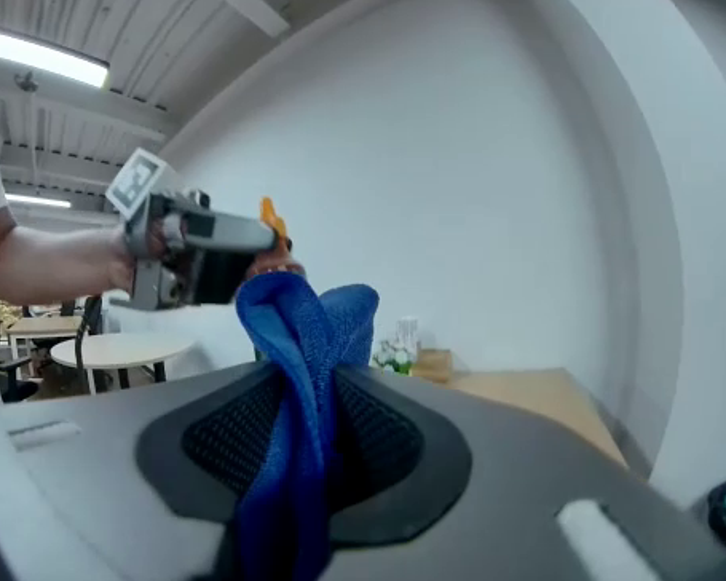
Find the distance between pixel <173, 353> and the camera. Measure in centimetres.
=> about 112.8 centimetres
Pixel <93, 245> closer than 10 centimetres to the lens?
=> no
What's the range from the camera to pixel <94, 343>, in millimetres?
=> about 1029 millimetres
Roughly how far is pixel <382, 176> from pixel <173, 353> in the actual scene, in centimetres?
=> about 146.9 centimetres
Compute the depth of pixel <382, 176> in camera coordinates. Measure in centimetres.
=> about 95.7 centimetres
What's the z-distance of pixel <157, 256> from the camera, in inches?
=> about 6.7 inches
